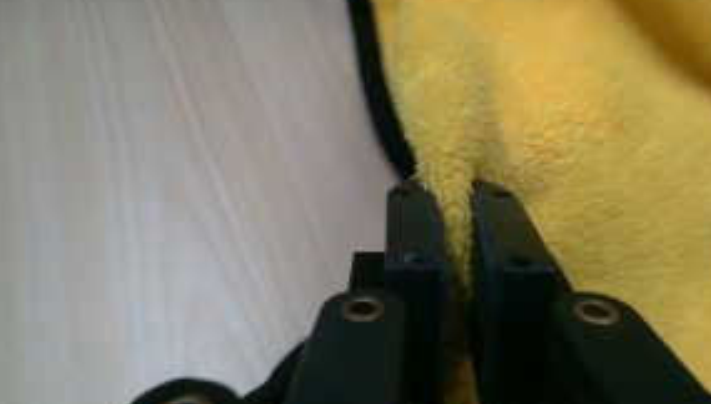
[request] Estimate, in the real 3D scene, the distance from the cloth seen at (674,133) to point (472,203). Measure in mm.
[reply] 95 millimeters.
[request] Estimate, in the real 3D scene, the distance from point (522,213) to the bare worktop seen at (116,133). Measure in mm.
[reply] 145 millimeters.
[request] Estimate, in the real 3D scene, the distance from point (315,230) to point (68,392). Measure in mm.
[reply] 74 millimeters.
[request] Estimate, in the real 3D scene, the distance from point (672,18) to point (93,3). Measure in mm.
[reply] 213 millimeters.
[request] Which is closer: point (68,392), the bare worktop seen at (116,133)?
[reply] Point (68,392).
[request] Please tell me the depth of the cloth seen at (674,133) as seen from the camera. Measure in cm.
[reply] 15.4 centimeters.
